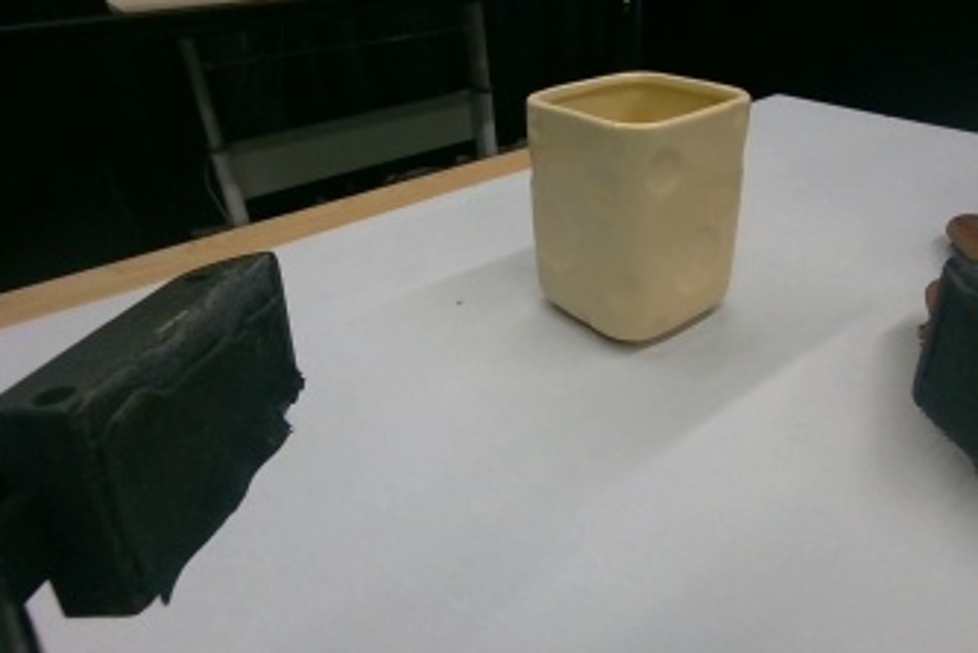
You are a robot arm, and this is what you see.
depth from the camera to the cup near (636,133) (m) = 0.249
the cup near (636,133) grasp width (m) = 0.095
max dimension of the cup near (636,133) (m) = 0.137
